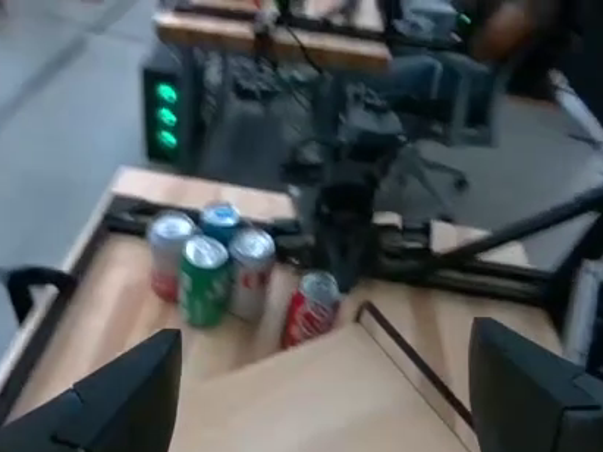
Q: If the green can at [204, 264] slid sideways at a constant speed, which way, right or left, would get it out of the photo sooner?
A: Left.
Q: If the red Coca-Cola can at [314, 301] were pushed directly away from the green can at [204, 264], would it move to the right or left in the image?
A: Right.
